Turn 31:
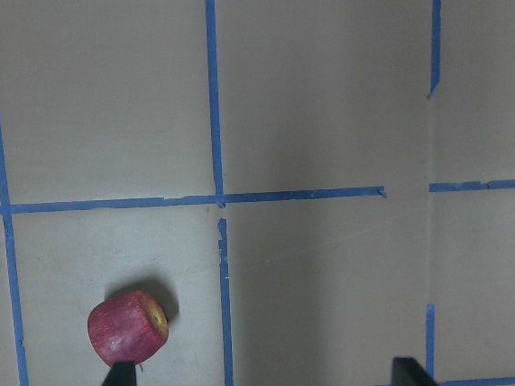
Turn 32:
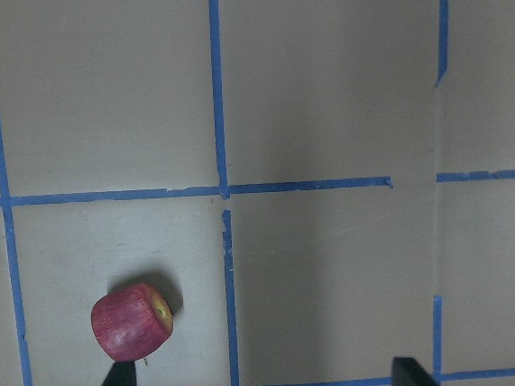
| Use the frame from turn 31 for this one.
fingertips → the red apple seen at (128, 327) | 0.31 m. |
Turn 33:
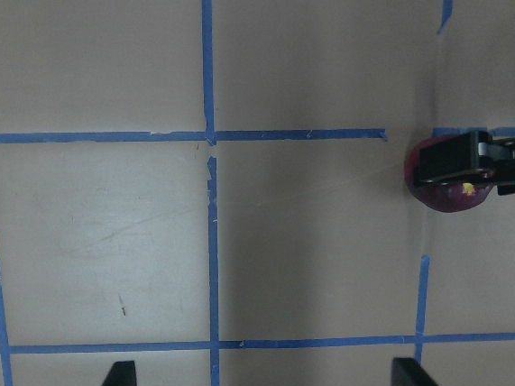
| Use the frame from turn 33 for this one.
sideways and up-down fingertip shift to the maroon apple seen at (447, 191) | 0.19 m right, then 0.06 m up. |
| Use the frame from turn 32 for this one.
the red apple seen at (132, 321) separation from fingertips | 0.29 m. |
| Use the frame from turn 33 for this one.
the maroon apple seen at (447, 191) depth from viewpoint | 0.39 m. |
